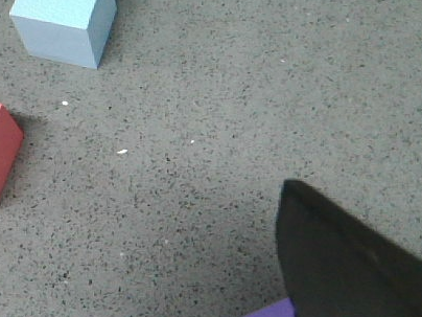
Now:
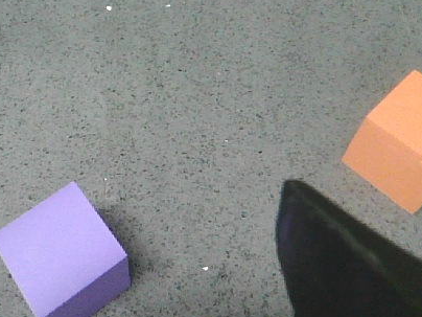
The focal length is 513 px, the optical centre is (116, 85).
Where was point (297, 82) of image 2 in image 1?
out of view
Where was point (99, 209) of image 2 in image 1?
hidden
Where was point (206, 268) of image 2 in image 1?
out of view
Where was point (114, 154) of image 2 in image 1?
hidden
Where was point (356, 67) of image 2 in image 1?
out of view
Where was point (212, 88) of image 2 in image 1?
out of view
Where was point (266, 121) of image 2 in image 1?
out of view
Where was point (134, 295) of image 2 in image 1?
out of view
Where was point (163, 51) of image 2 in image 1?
[414, 95]
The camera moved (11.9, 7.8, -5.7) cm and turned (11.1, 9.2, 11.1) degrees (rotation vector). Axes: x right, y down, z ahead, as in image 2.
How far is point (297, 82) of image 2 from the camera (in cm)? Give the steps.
Same point in image 1: out of view, so can't triangulate
Depth by eye ≈ 44.1 cm
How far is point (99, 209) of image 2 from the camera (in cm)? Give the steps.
Same point in image 1: hidden, so can't triangulate
Depth by eye ≈ 38.0 cm
